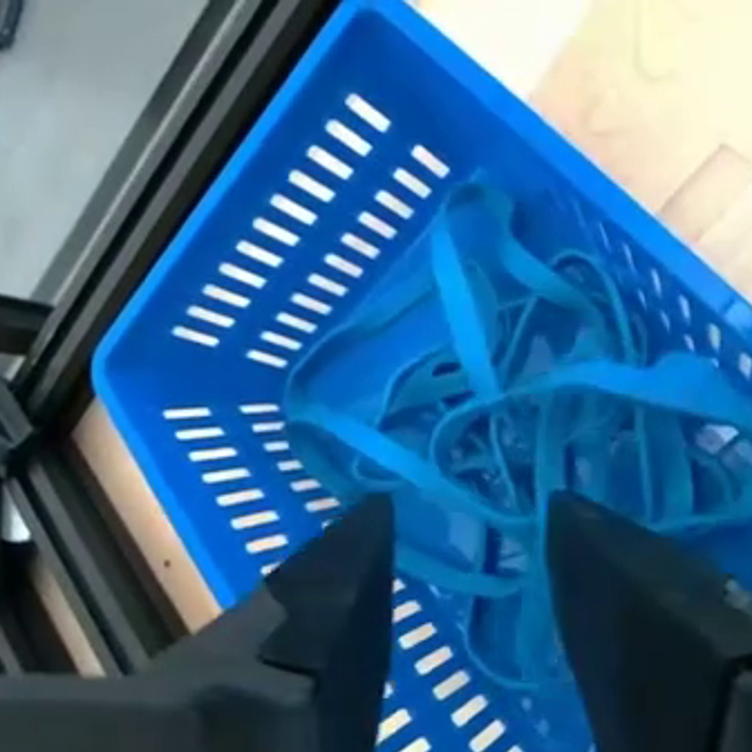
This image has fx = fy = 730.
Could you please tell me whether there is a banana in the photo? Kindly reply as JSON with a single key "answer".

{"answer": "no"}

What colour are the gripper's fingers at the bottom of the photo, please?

Black or dark grey

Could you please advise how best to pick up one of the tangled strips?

Pinch one loose loop and lift slowly

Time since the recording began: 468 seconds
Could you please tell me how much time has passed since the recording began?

468 seconds have passed since the recording began.

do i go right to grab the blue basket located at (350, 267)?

Nope

